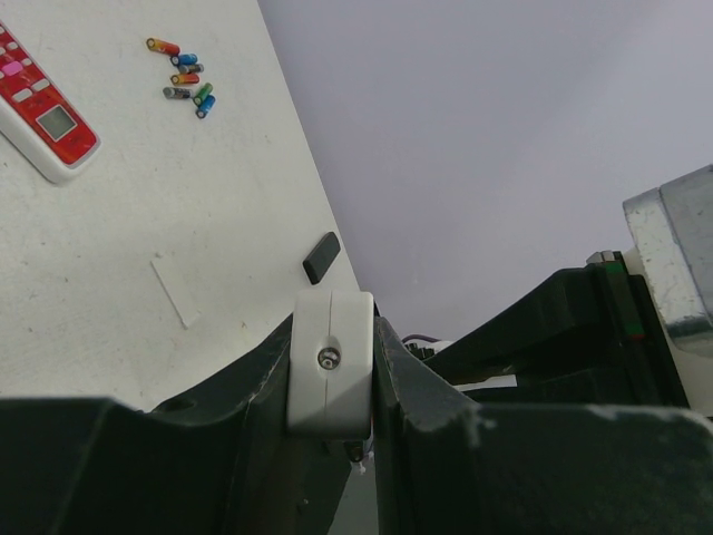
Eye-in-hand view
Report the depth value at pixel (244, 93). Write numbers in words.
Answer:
Sixty-one centimetres
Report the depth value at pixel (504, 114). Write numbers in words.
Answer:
Seventy-six centimetres
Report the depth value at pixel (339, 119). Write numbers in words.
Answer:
Eighty-two centimetres
